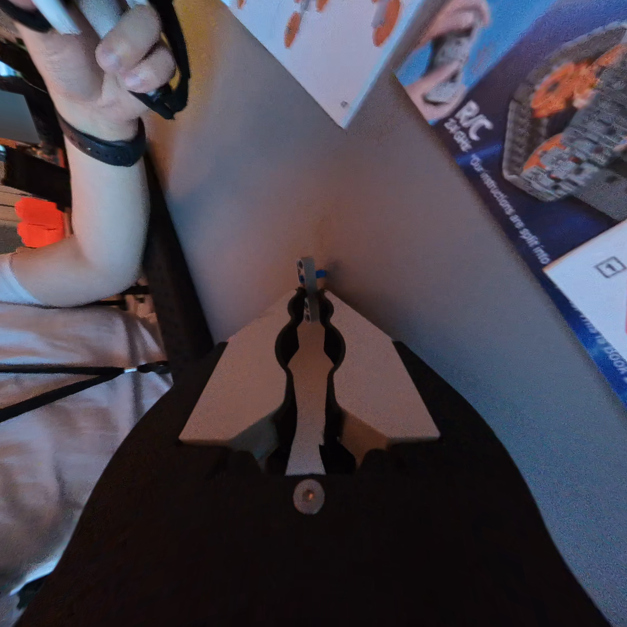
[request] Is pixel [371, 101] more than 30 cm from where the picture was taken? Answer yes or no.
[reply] no
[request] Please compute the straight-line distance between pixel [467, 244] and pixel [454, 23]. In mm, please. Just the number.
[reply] 80
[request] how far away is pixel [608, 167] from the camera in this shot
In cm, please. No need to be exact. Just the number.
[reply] 7
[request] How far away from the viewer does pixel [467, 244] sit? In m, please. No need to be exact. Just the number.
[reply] 0.10
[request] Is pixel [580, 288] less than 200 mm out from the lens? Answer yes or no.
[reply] yes
